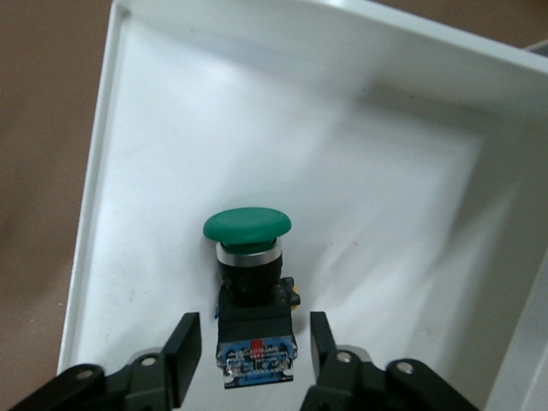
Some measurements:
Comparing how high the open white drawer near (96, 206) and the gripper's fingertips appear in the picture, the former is higher.
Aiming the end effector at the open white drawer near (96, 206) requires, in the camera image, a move up.
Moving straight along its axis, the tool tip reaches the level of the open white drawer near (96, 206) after 6 centimeters.
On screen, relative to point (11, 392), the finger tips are higher.
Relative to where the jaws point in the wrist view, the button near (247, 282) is 2 centimeters up.
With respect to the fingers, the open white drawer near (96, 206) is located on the left.
